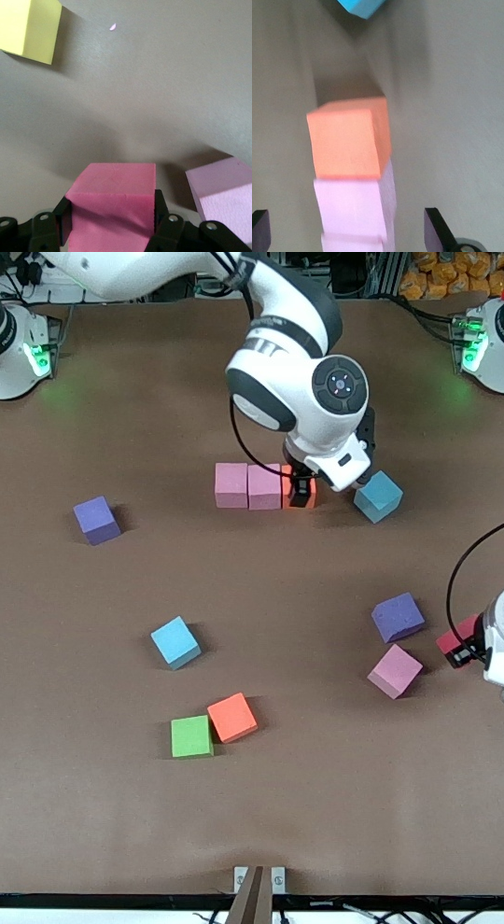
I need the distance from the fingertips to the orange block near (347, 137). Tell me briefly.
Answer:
Approximately 2.6 inches.
